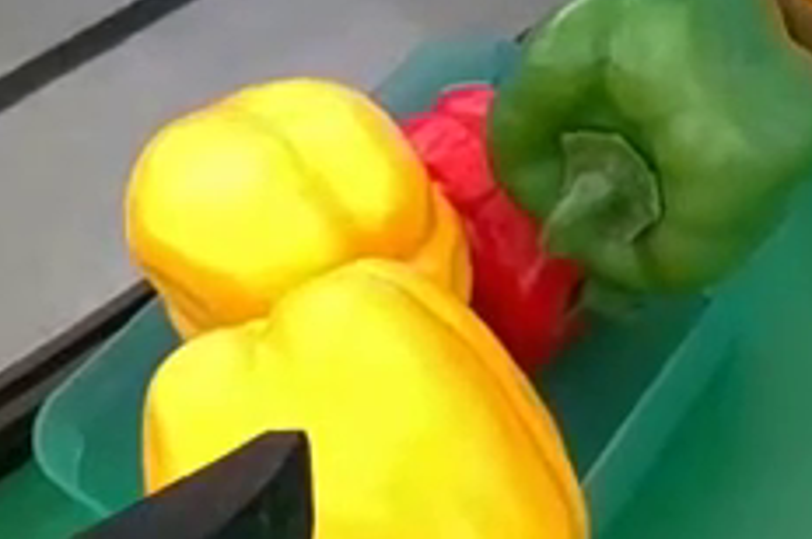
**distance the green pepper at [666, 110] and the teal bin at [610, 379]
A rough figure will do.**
Roughly 12 centimeters

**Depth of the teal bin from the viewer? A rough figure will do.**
Roughly 35 centimeters

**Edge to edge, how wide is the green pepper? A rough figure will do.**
Roughly 7 centimeters

